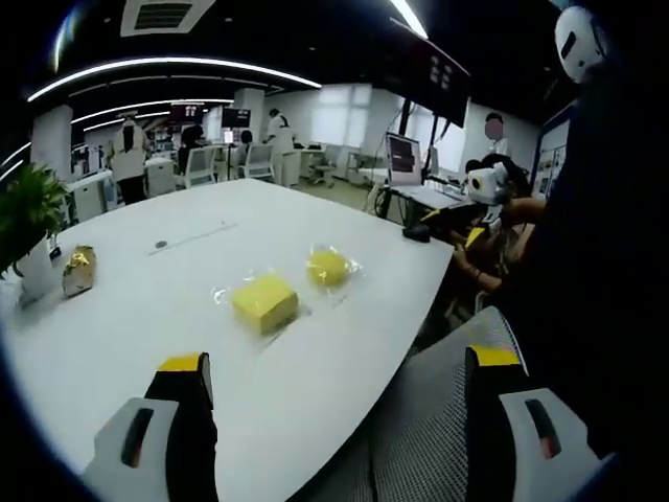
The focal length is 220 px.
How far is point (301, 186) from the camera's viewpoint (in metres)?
4.304

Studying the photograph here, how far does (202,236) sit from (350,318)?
0.452 meters

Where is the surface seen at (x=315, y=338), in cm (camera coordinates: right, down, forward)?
(-3.5, 13.0, 31.2)

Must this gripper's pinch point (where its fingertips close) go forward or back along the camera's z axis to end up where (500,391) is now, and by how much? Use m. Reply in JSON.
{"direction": "back", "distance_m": 0.069}

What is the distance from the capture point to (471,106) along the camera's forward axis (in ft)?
10.408

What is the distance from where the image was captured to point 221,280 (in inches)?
15.19

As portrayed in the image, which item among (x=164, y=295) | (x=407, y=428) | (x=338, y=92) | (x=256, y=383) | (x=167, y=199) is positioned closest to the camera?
(x=407, y=428)

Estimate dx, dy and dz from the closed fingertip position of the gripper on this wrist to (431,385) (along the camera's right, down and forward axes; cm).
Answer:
(10.6, 10.0, 7.5)

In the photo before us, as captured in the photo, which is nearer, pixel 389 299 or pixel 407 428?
pixel 407 428

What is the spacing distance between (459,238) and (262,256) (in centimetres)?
81.0

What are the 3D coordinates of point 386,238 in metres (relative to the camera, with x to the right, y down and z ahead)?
(0.146, -0.038, 0.674)

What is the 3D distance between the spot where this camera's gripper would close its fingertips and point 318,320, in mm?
231

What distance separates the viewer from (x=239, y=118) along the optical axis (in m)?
2.957

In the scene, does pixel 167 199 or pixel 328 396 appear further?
pixel 167 199

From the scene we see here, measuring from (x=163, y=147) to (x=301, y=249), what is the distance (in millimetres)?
6465

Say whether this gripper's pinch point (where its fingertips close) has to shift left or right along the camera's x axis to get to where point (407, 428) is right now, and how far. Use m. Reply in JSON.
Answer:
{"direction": "right", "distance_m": 0.072}

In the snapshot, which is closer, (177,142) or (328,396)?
(328,396)

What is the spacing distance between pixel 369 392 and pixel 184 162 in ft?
9.837

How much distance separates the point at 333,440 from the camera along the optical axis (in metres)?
0.177

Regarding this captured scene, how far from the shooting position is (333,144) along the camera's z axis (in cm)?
484.7

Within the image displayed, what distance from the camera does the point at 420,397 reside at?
19.5 cm

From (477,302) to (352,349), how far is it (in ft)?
2.351

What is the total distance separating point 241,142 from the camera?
2.803 meters

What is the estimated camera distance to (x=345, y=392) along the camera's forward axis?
238mm

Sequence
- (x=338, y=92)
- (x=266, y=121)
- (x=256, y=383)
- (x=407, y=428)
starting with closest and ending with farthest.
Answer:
(x=407, y=428) → (x=256, y=383) → (x=338, y=92) → (x=266, y=121)

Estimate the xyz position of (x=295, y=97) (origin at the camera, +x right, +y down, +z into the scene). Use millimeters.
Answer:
(-1226, -4317, 5068)

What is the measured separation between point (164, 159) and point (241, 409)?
11.476 ft
